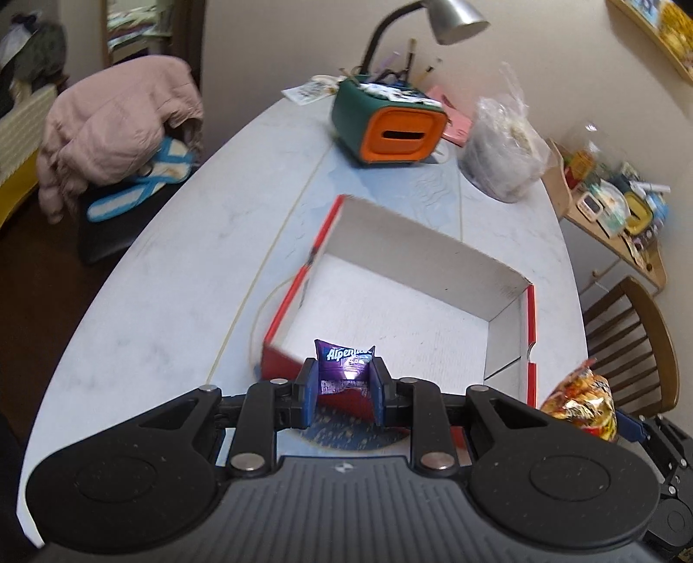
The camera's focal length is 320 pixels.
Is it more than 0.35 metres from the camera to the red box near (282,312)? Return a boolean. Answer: false
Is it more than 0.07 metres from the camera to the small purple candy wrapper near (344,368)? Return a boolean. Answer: true
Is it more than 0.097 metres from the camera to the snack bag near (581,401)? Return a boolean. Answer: true
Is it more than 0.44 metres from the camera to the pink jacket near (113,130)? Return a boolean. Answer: true
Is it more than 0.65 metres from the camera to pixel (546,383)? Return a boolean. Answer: false
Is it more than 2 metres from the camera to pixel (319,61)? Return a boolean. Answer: false
